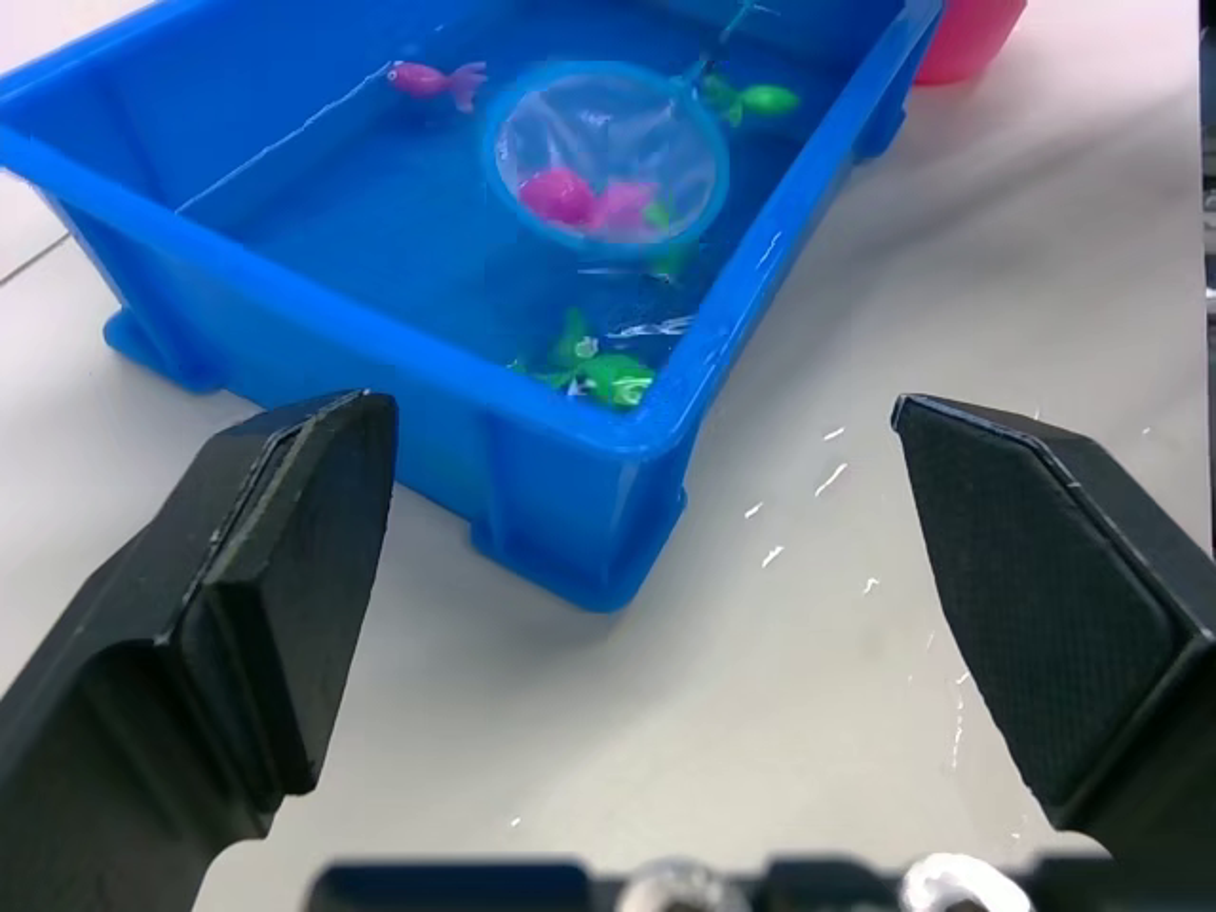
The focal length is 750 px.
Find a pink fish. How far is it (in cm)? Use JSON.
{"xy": [420, 80], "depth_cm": 28.0}
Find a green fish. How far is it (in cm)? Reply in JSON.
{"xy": [757, 99], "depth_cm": 29.9}
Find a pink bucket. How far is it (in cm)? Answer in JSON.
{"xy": [977, 27], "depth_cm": 31.9}
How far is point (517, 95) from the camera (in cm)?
21.4
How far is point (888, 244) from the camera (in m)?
0.297
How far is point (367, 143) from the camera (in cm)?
27.5
